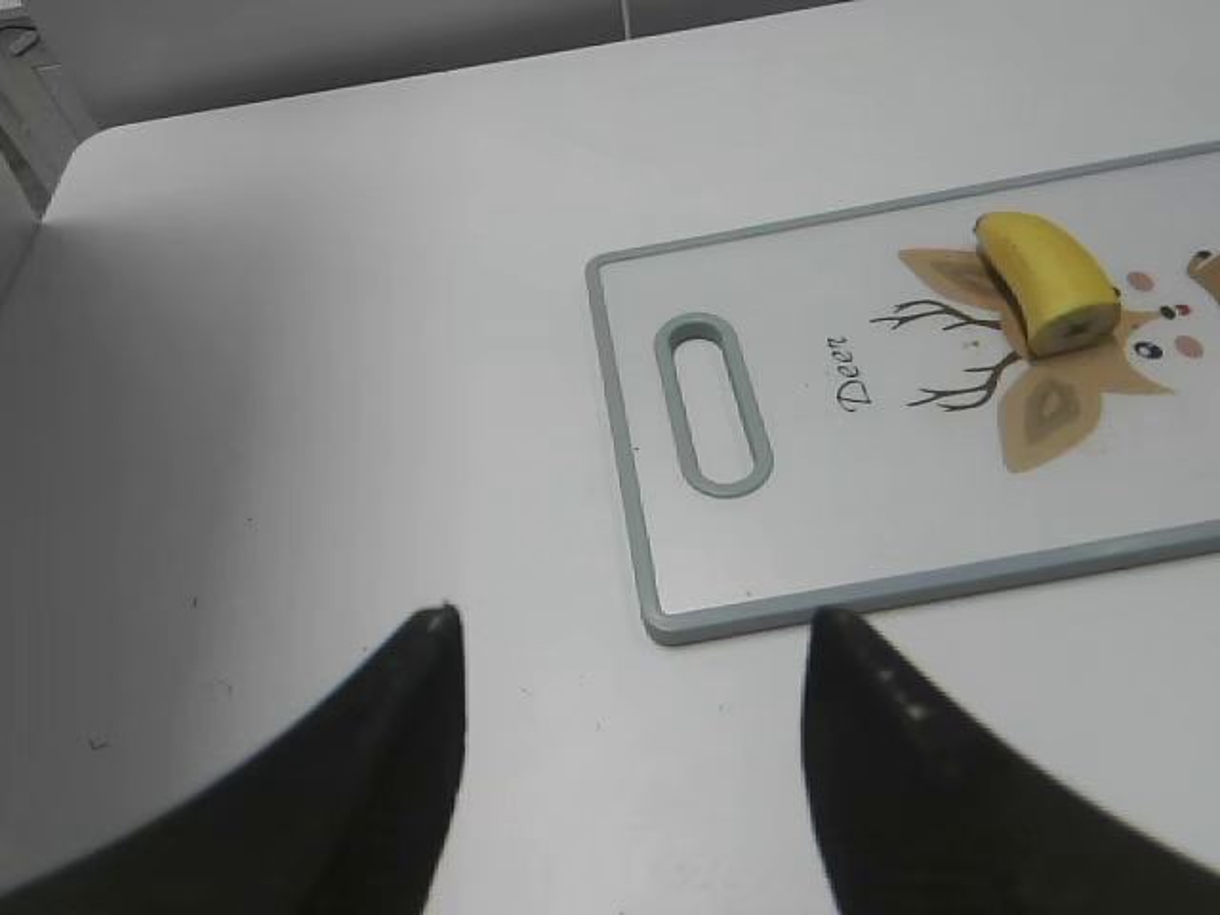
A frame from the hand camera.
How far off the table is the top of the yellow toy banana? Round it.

~3 cm

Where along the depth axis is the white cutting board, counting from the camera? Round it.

~39 cm

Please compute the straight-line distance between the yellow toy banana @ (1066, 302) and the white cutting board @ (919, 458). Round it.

~9 cm

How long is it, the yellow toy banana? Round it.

~7 cm

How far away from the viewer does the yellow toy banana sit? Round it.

~39 cm

